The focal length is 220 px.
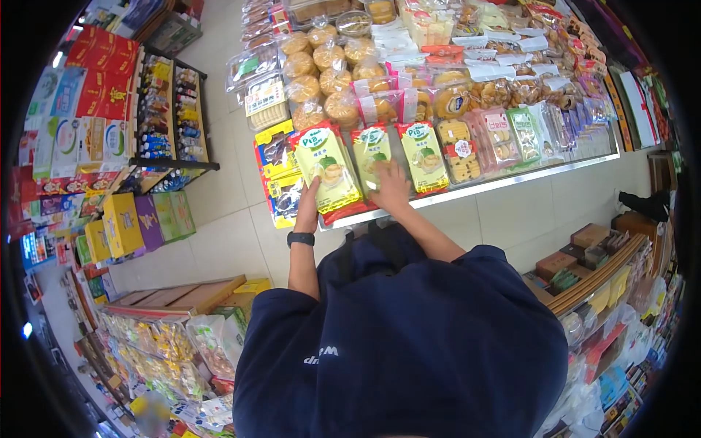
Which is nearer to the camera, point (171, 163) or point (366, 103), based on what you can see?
point (366, 103)

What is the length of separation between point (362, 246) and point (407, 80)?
1.482 ft

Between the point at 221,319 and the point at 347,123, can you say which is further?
the point at 221,319

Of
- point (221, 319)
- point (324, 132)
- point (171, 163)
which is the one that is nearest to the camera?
point (324, 132)

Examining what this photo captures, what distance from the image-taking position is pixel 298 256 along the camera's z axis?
485 millimetres

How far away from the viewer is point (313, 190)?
0.521 meters

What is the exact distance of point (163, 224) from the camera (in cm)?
129.3

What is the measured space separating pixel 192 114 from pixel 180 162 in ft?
1.549

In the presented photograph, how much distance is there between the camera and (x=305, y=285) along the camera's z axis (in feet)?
1.511

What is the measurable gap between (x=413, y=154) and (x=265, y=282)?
1457 mm

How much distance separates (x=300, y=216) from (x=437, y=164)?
16.57 inches

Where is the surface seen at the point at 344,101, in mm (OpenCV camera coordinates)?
(-9, -316, 513)

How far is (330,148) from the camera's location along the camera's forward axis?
20.11 inches

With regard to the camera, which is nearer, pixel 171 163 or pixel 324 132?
pixel 324 132

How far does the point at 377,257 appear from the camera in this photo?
18.19 inches

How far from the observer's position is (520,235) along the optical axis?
155.9 cm

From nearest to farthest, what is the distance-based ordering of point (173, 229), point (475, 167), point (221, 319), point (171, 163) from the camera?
point (475, 167) → point (221, 319) → point (171, 163) → point (173, 229)

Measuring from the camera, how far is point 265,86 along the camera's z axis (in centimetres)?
62.4

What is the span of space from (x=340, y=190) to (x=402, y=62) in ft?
1.362

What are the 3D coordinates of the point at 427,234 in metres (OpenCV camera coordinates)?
(0.170, 0.021, 0.456)

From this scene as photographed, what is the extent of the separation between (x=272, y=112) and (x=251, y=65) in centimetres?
27.5

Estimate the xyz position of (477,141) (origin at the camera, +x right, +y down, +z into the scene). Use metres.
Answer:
(0.393, -0.252, 0.565)

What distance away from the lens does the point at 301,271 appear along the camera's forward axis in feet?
1.551
